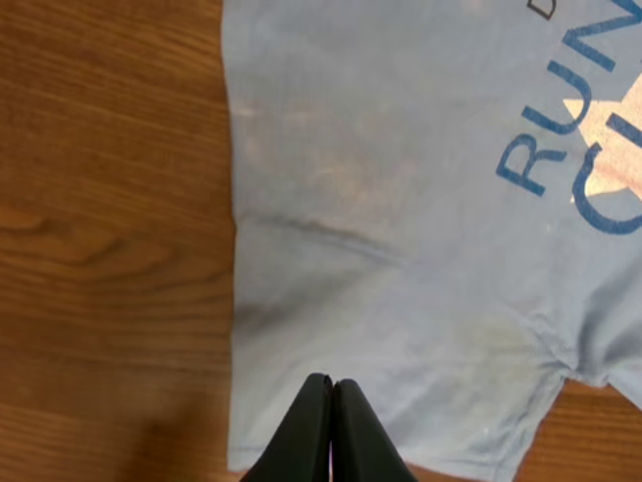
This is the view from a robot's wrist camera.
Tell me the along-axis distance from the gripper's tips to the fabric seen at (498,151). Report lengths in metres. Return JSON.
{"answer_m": 0.16}
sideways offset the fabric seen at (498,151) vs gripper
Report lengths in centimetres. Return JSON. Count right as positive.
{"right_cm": 9}
